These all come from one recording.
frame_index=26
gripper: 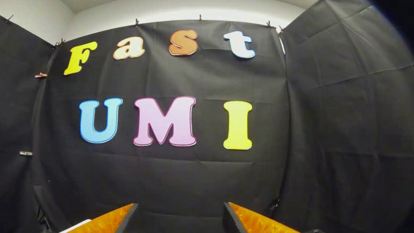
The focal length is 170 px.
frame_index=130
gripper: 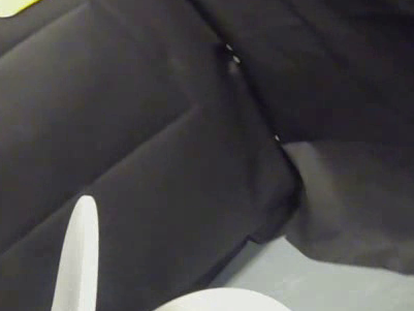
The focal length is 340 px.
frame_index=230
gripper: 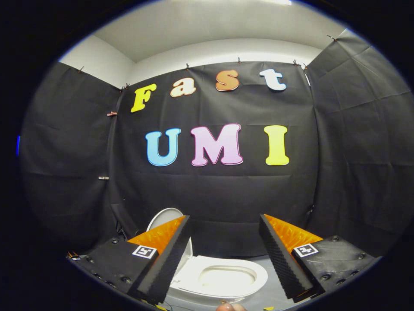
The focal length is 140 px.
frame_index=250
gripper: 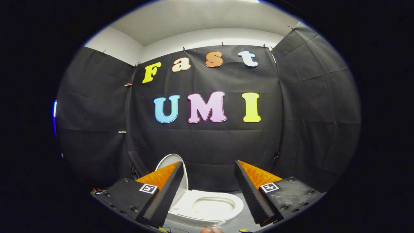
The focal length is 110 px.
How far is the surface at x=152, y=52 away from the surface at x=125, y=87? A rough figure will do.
775 mm
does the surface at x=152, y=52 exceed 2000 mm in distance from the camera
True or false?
false
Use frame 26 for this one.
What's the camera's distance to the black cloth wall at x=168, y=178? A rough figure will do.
The black cloth wall at x=168, y=178 sits about 843 mm away.
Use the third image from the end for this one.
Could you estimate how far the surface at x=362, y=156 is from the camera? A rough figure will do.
Depth: 815 mm.
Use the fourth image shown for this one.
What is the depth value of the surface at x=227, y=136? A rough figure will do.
Its depth is about 895 mm.
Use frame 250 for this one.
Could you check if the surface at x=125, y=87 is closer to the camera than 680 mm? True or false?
false
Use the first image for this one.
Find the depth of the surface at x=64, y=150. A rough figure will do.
That's 842 mm.
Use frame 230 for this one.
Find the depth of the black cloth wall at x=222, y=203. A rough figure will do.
Close to 882 mm.
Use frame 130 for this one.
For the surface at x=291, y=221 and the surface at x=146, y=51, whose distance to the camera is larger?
The surface at x=291, y=221 is farther.
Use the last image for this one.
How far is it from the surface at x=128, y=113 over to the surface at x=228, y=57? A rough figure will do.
They're about 1448 mm apart.
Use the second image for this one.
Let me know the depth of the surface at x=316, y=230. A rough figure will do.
1015 mm from the camera.
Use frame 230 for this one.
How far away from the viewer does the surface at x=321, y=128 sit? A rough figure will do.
Roughly 720 mm from the viewpoint.
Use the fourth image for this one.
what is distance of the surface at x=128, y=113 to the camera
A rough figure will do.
Its depth is about 1091 mm.
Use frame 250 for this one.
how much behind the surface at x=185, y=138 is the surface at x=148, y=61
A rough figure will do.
Looks like 171 mm.
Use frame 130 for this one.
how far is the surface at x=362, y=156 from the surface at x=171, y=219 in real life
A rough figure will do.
About 532 mm, straight-line.
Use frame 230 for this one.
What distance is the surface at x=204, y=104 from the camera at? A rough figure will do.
About 1006 mm.
